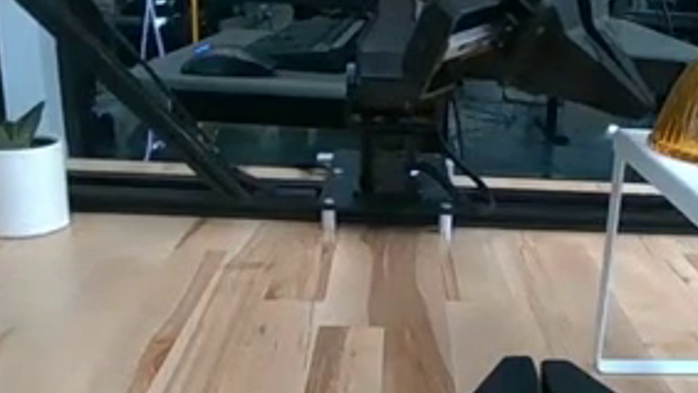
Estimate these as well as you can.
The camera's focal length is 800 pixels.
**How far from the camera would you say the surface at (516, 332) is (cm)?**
About 54.0 cm

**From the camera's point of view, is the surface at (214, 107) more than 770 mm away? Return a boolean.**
True

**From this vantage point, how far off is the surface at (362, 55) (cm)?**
About 70.4 cm

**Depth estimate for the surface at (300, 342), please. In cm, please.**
About 52.6 cm

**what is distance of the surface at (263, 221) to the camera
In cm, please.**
About 76.2 cm

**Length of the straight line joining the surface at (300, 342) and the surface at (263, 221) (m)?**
About 0.251 m

